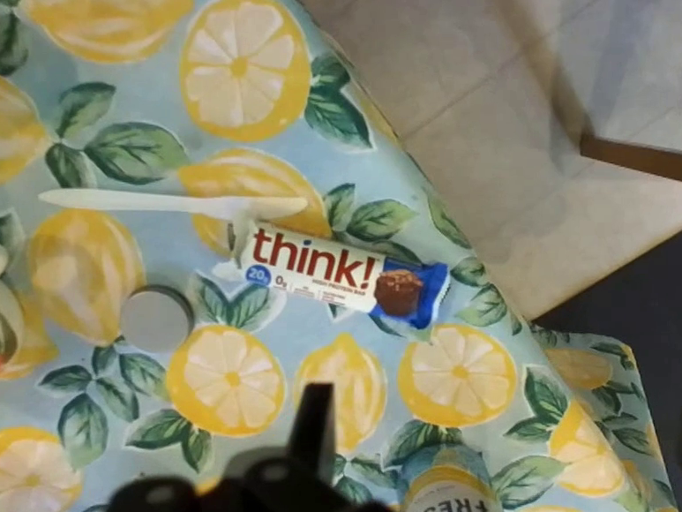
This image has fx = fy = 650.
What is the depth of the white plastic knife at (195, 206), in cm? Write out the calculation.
Physical size ≈ 15.1 cm
Edge pixels: (39, 199), (299, 211)
Apparent size = √((299 − 39)² + (211 − 199)²) = 260 px
Depth = focal length × physical size ÷ apparent size = 650 × 15.1 ÷ 260 = 37.8 cm
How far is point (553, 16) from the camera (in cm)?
105.6
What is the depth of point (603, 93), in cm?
110.5
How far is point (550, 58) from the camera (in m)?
1.08
